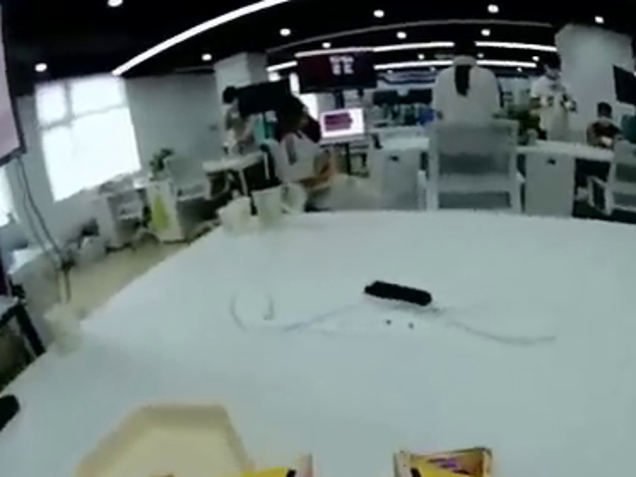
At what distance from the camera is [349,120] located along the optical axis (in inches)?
112.73

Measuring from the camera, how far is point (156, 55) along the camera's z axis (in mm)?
4915

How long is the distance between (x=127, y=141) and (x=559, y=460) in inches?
229.25

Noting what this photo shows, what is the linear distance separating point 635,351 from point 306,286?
0.563 meters

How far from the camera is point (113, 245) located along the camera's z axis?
4206 mm

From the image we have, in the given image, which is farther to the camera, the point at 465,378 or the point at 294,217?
the point at 294,217

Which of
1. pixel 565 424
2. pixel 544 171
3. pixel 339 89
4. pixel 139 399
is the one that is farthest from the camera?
pixel 339 89

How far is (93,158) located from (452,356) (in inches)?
210.92

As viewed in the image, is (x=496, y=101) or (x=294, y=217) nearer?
(x=294, y=217)

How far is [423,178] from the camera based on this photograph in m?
1.897

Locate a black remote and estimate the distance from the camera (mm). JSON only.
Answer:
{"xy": [397, 293], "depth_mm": 563}

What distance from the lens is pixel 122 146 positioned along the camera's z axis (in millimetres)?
4755

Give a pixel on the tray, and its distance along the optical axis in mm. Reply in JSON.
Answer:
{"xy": [127, 469], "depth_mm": 301}

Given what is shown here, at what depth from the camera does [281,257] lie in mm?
830

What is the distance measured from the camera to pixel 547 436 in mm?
264

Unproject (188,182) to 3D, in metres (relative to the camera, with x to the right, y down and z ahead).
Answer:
(-1.399, -0.647, 3.751)

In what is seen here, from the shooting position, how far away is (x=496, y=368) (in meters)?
0.377

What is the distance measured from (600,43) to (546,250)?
5.338m

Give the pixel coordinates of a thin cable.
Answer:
[486,330]

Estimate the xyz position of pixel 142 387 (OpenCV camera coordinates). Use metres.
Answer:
(-0.261, 0.203, 0.451)
